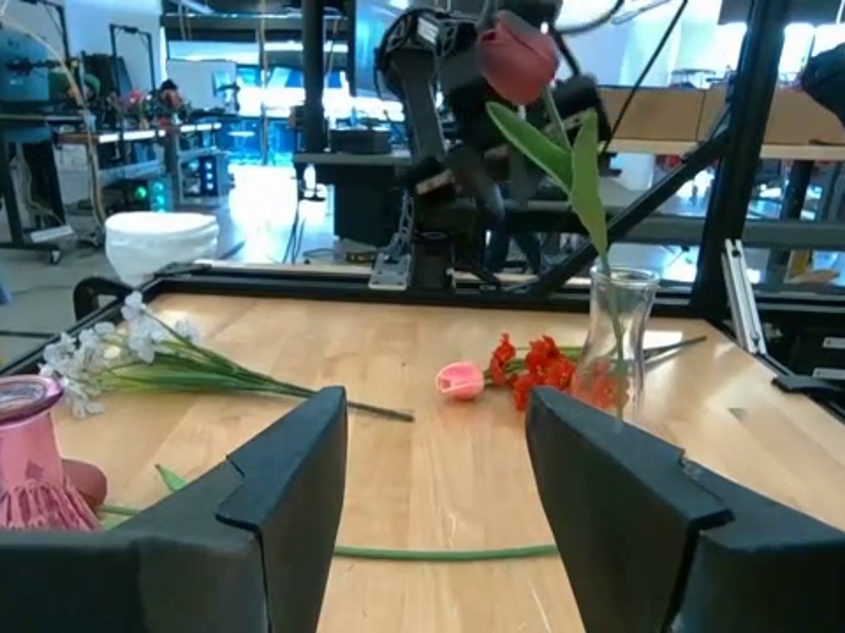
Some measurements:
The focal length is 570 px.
How far in front of the end effector tip, along its axis, is the vase at (4, 410)? Tell me briefly.
Answer:
Approx. 61 millimetres.
What left-right shift would put the TCP in line with the vase at (4, 410)? Reply in plain English.
Answer:
132 millimetres to the left to line up with the vase at (4, 410).
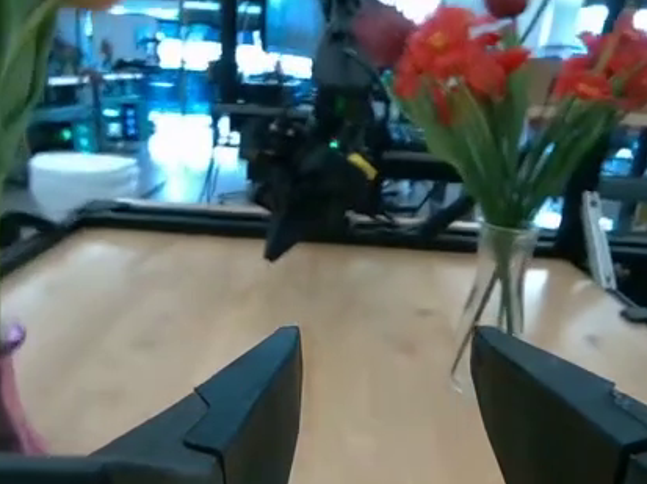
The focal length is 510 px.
How far in front of the end effector tip, along its axis, is the maroon tulip at (384, 28)? Tell me briefly.
Answer:
Approx. 290 millimetres.
What left-right shift would put the TCP in line with the vase at (505, 249)? Reply in plain English.
Answer:
112 millimetres to the right to line up with the vase at (505, 249).
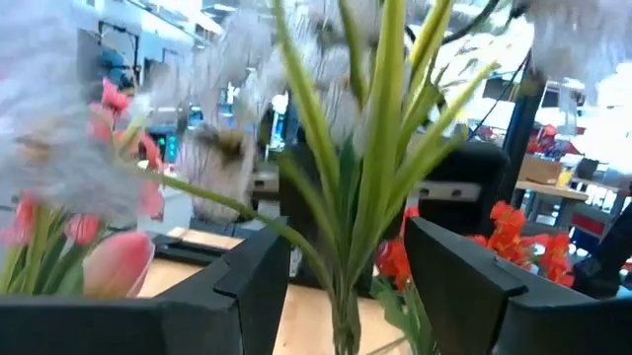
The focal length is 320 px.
How far in front of the end effector tip, along its axis, is the pink bud at (117, 262)? Tell me briefly.
Answer:
Approx. 44 millimetres.
What left-right shift would put the TCP in line with the pink bud at (117, 262)? Reply in plain English.
Answer:
116 millimetres to the left to line up with the pink bud at (117, 262).
